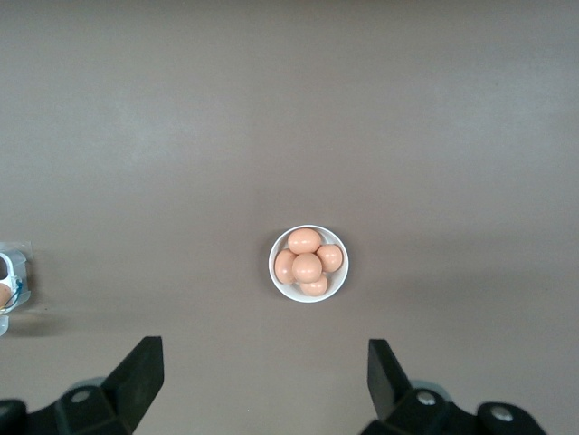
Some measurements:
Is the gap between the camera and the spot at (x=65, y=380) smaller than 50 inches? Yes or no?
yes
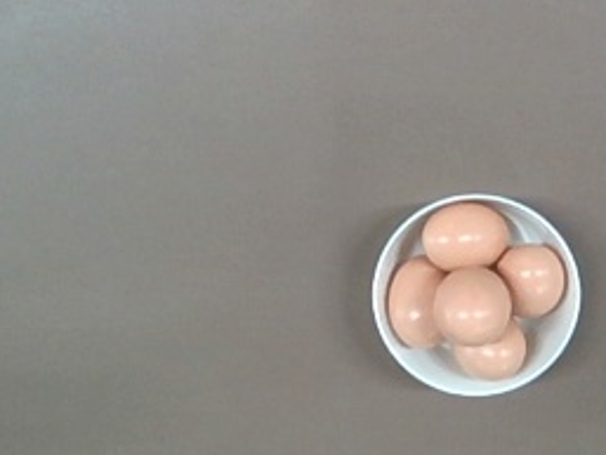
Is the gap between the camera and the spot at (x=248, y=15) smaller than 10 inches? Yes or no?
no
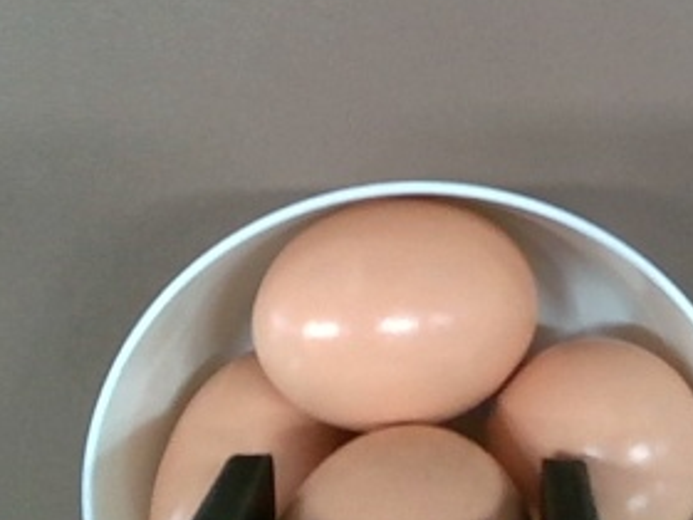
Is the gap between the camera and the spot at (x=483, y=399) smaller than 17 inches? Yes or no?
yes
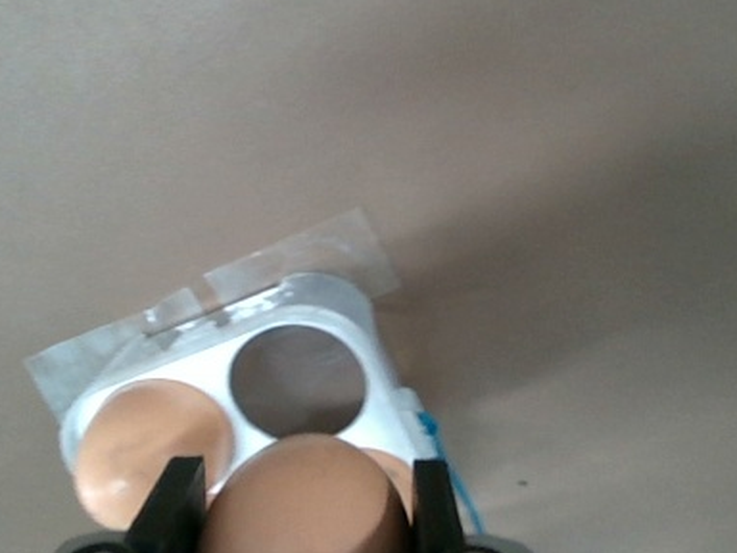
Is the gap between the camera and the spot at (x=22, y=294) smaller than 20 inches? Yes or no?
yes
